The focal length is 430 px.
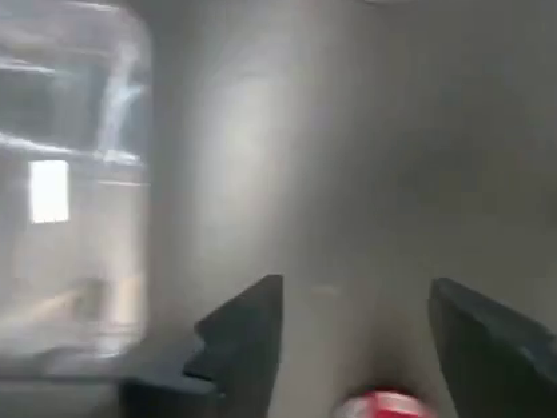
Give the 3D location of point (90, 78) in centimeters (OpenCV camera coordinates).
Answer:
(-12.3, -8.6, 29.8)

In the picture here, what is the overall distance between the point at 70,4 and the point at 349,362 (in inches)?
11.81

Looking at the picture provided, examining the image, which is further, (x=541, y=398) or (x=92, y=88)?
(x=92, y=88)

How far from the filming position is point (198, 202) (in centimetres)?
29.5

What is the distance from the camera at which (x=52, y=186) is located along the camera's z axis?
1.005ft

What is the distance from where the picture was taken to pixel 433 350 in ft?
0.92

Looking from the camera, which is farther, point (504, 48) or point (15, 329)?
point (15, 329)

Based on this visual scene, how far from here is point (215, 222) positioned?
29.4 centimetres

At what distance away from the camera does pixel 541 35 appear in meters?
0.26

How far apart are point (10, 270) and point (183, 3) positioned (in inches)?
8.54

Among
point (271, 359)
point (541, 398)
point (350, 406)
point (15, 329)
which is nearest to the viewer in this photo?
point (541, 398)

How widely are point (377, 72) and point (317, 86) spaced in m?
0.04

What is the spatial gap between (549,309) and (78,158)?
1.087ft

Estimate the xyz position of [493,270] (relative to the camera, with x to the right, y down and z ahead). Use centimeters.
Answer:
(14.2, 4.1, 27.3)

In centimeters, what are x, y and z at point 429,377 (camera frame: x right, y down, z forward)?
(10.3, 11.4, 28.2)

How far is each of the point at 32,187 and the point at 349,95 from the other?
22.2cm

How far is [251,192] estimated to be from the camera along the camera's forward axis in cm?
29.0

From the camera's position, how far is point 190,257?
0.30m

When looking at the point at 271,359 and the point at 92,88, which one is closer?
the point at 271,359

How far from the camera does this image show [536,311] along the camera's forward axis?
271 mm

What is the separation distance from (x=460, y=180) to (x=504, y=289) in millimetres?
78

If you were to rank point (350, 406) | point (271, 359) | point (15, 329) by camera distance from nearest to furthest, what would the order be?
1. point (271, 359)
2. point (350, 406)
3. point (15, 329)

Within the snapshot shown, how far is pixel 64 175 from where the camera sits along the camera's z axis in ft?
1.00
